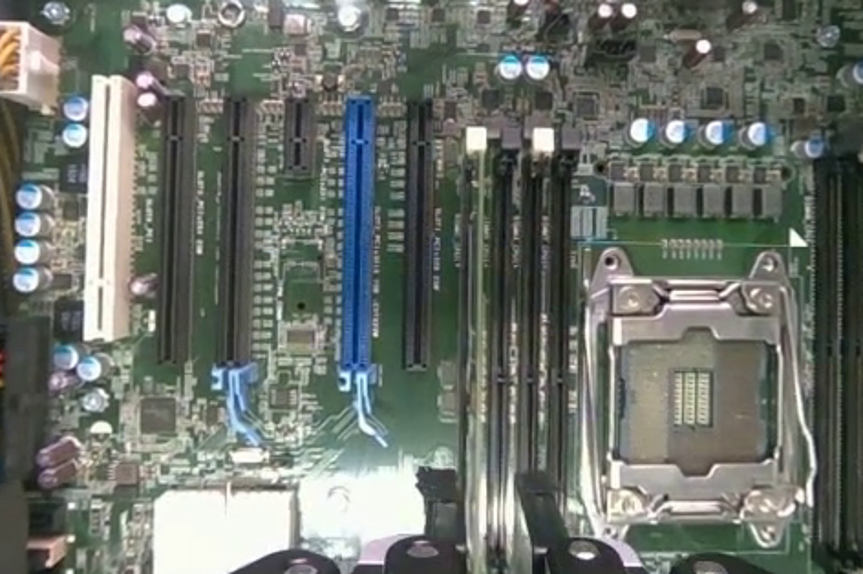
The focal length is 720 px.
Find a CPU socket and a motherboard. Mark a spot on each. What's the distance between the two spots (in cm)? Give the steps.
CPU socket: at (697, 435), depth ≈ 25.3 cm
Motherboard: at (489, 231), depth ≈ 25.4 cm
Gap in the image plane ≈ 10.3 cm
Depth gap = 25.4 - 25.3 = 0.1 cm
Total distance = √(gap in the image plane² + depth gap²) = √(10.3² + 0.1²) = 10.3 cm
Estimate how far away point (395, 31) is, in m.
0.257
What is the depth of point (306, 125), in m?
0.247
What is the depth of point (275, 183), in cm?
25.3
